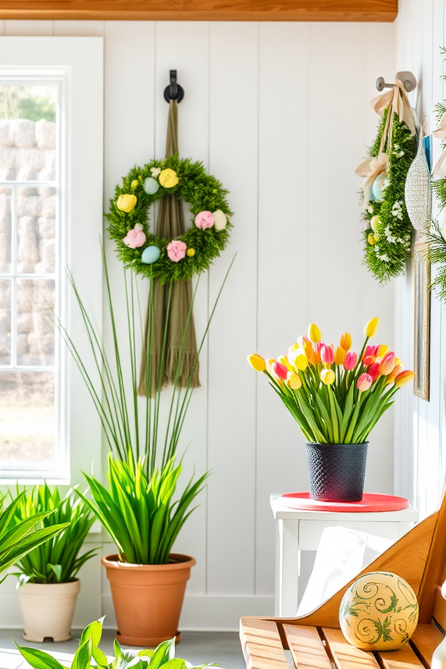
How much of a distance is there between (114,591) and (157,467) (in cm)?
56

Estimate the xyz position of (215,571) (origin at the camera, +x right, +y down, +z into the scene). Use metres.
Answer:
(-0.03, 0.96, 4.19)

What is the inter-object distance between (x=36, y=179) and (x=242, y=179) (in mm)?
858

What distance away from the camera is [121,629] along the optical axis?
3.88m

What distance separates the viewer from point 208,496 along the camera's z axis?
13.7 ft

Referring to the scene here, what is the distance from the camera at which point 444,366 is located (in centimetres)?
310

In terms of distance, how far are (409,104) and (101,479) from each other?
191 centimetres

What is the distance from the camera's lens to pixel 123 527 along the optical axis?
382cm

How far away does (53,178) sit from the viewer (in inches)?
168

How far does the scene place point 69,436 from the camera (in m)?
4.18

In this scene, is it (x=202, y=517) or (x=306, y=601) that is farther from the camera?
(x=202, y=517)

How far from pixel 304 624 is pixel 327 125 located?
2301mm

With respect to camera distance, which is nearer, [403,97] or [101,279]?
[403,97]

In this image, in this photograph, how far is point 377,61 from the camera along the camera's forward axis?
417 centimetres

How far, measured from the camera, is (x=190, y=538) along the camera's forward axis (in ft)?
13.7

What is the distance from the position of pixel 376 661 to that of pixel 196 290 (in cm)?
218

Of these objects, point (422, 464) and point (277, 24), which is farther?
point (277, 24)

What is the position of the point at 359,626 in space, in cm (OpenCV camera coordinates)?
(30, 65, 229)

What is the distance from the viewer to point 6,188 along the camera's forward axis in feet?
14.0

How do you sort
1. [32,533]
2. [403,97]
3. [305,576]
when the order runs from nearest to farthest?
[32,533], [403,97], [305,576]

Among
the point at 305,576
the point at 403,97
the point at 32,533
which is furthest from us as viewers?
the point at 305,576

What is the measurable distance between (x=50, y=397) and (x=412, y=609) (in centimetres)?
231

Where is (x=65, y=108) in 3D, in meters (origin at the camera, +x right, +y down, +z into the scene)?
(-0.65, -0.93, 4.23)
